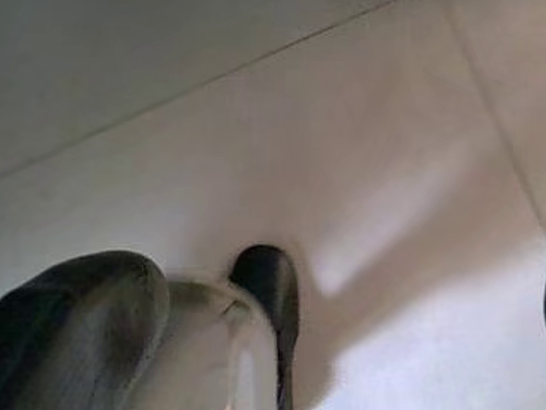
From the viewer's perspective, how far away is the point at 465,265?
583 mm

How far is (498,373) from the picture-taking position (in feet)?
1.890

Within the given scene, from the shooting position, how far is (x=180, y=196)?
2.032ft

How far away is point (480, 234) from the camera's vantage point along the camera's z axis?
58.2 cm

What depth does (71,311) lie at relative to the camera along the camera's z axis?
74 millimetres

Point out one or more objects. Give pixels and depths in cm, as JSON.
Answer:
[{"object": "tiled floor", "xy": [442, 151], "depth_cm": 58.9}]

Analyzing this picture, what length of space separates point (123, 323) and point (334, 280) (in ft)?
1.708

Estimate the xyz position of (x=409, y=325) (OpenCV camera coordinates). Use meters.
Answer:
(0.136, 0.121, 0.589)

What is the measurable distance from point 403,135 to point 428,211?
3.13 inches

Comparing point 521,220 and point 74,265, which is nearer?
point 74,265

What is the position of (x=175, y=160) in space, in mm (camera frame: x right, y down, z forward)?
(-97, -43, 621)

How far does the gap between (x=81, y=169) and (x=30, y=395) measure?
598mm

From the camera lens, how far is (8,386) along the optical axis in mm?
63

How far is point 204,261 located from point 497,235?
29.3 cm

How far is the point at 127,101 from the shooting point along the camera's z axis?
0.632m

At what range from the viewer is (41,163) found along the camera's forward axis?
2.102 feet

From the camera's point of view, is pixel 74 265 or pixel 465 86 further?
pixel 465 86

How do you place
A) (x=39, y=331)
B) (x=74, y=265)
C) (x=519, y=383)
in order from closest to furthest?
(x=39, y=331) → (x=74, y=265) → (x=519, y=383)
